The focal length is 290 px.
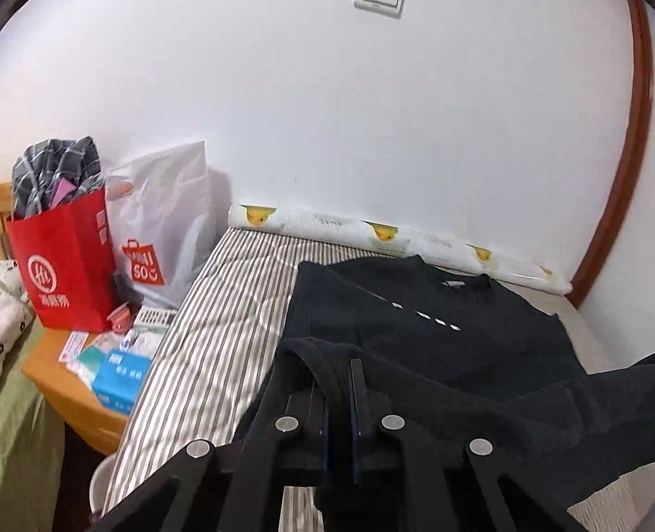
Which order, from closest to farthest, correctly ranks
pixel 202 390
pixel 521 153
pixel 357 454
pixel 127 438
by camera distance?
pixel 357 454 → pixel 127 438 → pixel 202 390 → pixel 521 153

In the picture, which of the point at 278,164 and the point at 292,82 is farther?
the point at 278,164

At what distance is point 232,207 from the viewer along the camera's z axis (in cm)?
51.4

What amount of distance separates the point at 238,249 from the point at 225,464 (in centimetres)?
42.5

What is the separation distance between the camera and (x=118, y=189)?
1.212 feet

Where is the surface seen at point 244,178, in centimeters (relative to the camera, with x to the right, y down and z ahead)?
(-16.2, -17.2, 52.6)

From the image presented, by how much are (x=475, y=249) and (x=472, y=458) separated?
1.968 ft

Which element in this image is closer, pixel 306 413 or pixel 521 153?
pixel 306 413

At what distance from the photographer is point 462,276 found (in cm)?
50.7

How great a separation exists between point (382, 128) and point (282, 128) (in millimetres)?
182

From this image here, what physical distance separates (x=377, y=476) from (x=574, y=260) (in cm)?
91.9

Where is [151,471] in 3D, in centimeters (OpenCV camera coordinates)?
(-14.6, 16.1, 15.4)

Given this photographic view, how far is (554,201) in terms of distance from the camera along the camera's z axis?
1.763 ft

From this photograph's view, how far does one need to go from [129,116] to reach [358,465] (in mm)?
679

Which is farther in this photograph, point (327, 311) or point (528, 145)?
point (528, 145)

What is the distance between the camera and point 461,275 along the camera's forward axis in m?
0.506

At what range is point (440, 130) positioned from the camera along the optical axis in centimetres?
48.0

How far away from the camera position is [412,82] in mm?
436

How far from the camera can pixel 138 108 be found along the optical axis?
428mm

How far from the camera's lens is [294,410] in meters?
0.083

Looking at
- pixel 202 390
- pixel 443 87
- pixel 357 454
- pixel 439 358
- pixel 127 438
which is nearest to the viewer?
pixel 357 454

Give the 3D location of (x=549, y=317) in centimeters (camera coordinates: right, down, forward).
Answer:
(44.7, 9.2, 44.2)

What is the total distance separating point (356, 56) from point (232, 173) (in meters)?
0.323
